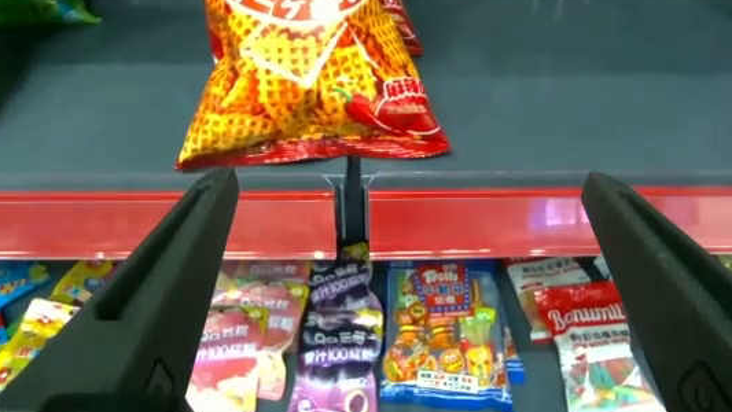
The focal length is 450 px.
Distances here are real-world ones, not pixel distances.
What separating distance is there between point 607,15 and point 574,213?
0.795 feet

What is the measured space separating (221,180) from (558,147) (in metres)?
0.20

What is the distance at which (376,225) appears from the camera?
0.783 ft

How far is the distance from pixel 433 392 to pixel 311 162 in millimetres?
367

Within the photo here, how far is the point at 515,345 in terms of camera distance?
1.870ft

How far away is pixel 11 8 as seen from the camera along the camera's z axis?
370mm

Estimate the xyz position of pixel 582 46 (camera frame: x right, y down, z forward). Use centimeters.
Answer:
(16.8, -12.4, 34.4)

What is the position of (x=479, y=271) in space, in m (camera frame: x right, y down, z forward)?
(0.156, 0.089, 0.614)

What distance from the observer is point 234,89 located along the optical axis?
22.3cm

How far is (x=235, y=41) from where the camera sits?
0.22m

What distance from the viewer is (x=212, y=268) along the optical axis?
0.343ft

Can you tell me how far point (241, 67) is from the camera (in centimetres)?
22.1

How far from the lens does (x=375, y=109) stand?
9.20 inches

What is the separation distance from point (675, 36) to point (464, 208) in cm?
26.8

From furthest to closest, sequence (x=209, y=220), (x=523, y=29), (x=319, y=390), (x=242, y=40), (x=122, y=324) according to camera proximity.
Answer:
(x=319, y=390) > (x=523, y=29) > (x=242, y=40) > (x=209, y=220) > (x=122, y=324)

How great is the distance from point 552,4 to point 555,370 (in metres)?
0.42

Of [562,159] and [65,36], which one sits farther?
[65,36]

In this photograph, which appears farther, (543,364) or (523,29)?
(543,364)

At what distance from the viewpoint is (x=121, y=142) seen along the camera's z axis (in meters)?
0.27

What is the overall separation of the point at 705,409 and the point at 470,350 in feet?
1.59

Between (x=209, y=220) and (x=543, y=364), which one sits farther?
(x=543, y=364)

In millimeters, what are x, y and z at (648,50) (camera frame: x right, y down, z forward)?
(217, -120, 338)

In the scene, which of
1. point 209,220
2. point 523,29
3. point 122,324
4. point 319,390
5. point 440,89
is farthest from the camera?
point 319,390
